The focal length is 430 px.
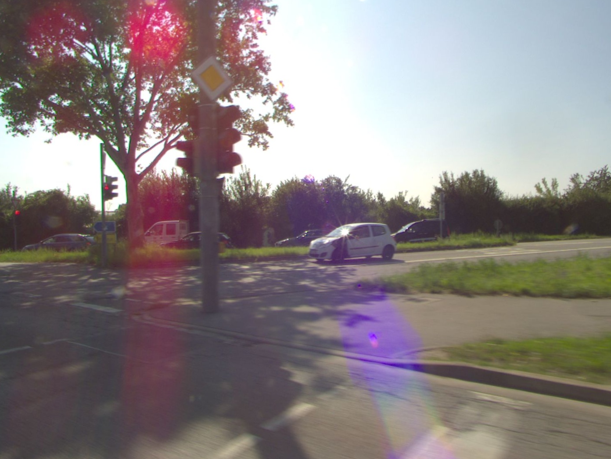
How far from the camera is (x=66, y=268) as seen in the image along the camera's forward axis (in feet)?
50.7

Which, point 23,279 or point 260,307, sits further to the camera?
point 23,279

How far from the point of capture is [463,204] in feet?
133

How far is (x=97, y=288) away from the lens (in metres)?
10.8

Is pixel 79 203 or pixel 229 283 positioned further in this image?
pixel 79 203

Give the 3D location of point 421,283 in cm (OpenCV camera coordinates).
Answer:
(265, 119, 970)

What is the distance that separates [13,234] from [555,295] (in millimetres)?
40068

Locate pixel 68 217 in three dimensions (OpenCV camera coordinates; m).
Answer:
(-19.57, -0.93, 37.27)

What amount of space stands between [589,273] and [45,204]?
37.5 m

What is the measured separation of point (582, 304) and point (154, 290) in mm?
9095

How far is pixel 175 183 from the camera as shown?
36.1 metres

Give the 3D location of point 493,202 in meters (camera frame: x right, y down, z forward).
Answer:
(18.41, -2.49, 41.00)

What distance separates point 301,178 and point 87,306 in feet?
101

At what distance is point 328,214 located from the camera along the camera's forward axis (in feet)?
120

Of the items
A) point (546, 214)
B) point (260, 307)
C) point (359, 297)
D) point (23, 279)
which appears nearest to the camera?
point (260, 307)

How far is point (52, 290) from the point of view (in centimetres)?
1066

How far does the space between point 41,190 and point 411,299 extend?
3709 centimetres

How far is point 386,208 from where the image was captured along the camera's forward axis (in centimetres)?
3926

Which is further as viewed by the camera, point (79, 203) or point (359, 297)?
point (79, 203)

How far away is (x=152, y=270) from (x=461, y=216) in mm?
32905

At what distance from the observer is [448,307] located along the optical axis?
7581 mm

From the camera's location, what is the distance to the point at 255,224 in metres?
35.4

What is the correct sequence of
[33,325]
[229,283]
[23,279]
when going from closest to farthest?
[33,325] < [229,283] < [23,279]
